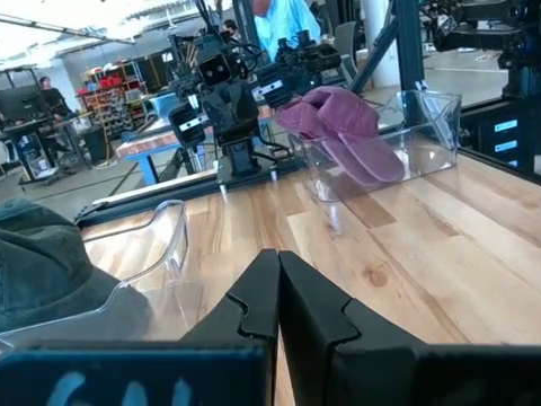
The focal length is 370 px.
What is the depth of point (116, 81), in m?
4.583
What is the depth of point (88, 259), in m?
0.406
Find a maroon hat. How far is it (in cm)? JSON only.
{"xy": [331, 117], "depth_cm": 52.2}
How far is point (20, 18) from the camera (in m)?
4.197
